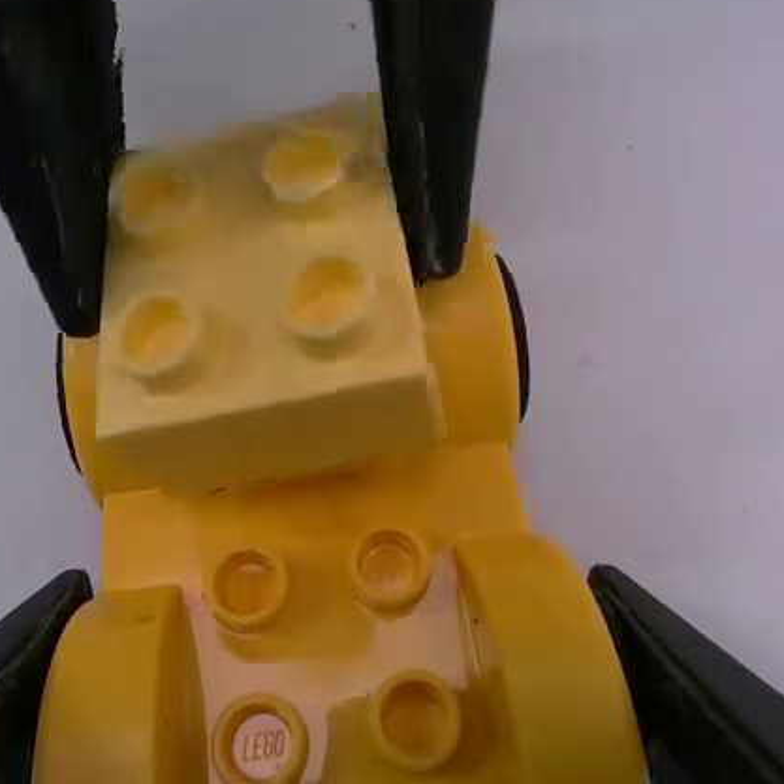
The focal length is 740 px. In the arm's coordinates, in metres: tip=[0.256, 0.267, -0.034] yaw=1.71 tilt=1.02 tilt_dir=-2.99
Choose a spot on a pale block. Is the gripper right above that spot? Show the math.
Pale block: at (262, 305)
Spot straight below the gripper: (344, 611)
Gap right in the picture ~ -0.006 m
Gap up in the picture ~ 0.020 m
Picture right, in the arm's axes = (cos(yaw), sin(yaw)) = (cos(1.71), sin(1.71)) = (-0.139, 0.990)
Picture up, in the arm's axes = (-sin(yaw), cos(yaw)) = (-0.990, -0.139)
Move = gap right * picture right + gap up * picture up = -0.006 * (-0.139, 0.990) + 0.020 * (-0.990, -0.139) = (-0.019, -0.009) m
Target = tip + move = (0.256, 0.267) + (-0.019, -0.009) = (0.237, 0.258) m
Length of the move = sqrt((-0.019)**2 + (-0.009)**2) = 0.021 m
Lined up (within 0.02 m)? 0.021 >= 0.02, so no
